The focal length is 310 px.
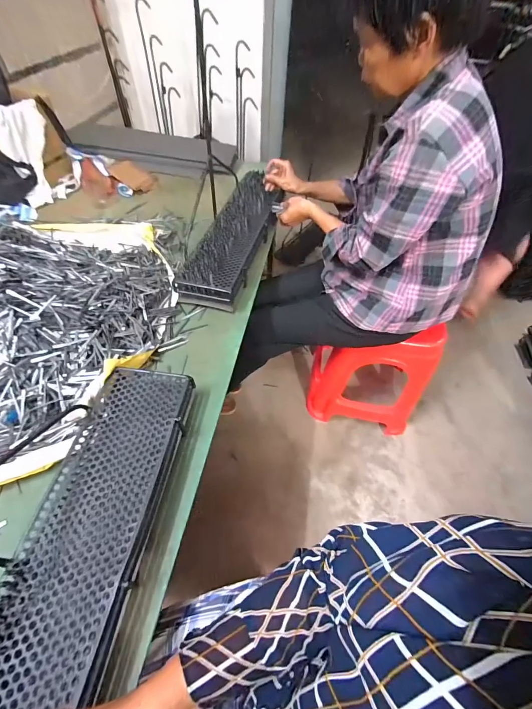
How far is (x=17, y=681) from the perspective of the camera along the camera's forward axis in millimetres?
328

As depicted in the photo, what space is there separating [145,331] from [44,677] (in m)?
0.532

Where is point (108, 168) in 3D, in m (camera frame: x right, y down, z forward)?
(-0.550, -0.650, 1.098)

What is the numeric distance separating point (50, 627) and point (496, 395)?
5.492 ft

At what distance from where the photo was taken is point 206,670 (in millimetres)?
268

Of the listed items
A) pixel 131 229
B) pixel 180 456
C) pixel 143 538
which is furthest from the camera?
pixel 131 229

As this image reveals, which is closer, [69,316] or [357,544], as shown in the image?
[357,544]

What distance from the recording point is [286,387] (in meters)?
1.318

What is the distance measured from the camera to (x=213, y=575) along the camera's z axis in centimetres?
100.4

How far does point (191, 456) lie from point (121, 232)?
0.711 meters

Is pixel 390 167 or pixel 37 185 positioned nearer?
pixel 390 167

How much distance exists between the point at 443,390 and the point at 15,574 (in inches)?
62.97

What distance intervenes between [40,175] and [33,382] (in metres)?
0.826

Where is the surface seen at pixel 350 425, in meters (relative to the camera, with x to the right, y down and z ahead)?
(0.336, 0.281, 1.241)

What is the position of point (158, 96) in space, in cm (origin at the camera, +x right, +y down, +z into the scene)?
(-53.7, -128.1, 155.9)

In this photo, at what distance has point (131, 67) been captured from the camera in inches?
74.62

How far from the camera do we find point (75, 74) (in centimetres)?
143.5

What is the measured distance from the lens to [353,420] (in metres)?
1.250

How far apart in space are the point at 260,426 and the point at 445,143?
100.1cm

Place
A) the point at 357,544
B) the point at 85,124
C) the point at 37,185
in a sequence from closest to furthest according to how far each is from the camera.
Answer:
1. the point at 357,544
2. the point at 37,185
3. the point at 85,124

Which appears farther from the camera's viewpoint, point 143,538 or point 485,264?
point 485,264

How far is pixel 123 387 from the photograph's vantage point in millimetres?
550

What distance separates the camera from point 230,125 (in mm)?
1608
